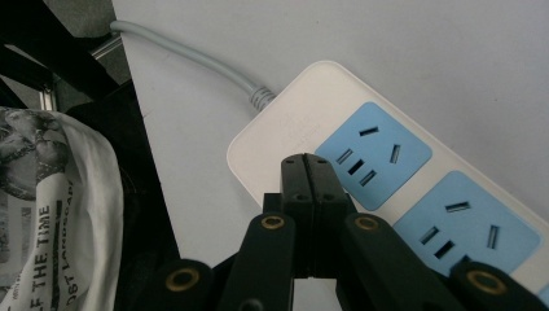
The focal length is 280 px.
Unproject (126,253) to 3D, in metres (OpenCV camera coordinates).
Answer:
(-0.148, 0.099, 0.281)

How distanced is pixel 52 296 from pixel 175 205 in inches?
6.44

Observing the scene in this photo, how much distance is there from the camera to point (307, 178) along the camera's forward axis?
8.4 centimetres

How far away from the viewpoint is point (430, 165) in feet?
0.35

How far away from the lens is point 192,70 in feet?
0.63

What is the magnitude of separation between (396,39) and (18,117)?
1.122ft

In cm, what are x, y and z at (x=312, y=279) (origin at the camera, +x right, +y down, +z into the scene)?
(1.9, 6.0, 13.5)

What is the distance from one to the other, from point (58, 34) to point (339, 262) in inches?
20.85

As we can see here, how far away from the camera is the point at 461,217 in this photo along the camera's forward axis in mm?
98

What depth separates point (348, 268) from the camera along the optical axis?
6.3 cm

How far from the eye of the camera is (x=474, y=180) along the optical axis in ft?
0.33

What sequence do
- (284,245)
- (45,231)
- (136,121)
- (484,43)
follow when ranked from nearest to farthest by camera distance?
(284,245) → (484,43) → (45,231) → (136,121)

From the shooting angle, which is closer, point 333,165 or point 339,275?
point 339,275

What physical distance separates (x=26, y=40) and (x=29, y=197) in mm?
277

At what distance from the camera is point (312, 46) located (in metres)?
0.17

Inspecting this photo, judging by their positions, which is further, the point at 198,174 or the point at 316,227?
the point at 198,174

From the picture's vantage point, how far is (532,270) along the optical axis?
89 millimetres

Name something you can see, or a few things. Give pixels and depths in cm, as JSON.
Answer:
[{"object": "strip", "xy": [361, 149], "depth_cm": 11.5}]
